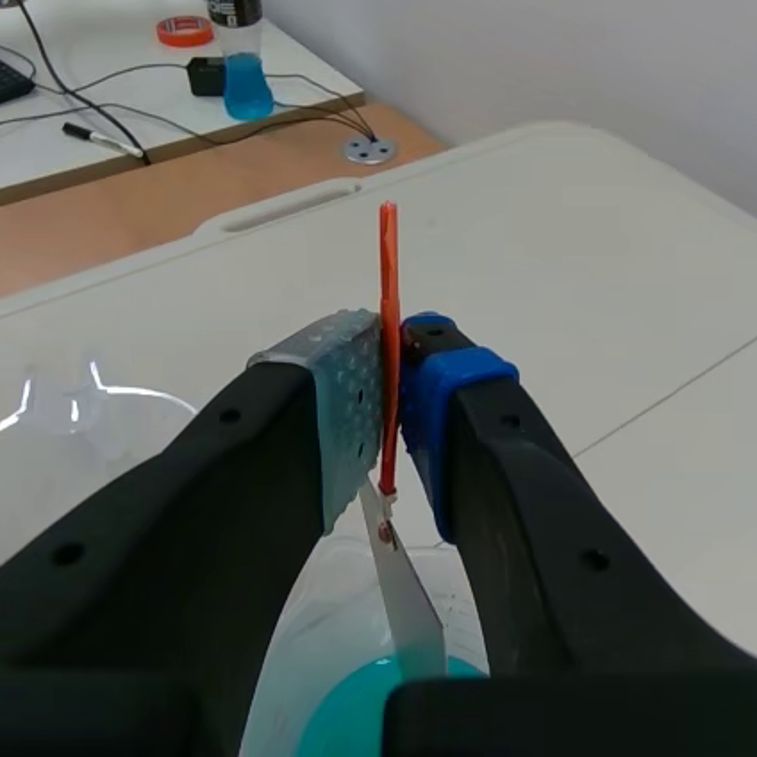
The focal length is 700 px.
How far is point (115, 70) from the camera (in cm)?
105.6
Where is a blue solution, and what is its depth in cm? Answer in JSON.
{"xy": [247, 95], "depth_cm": 96.6}
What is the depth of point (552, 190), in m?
0.520
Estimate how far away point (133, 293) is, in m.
0.409
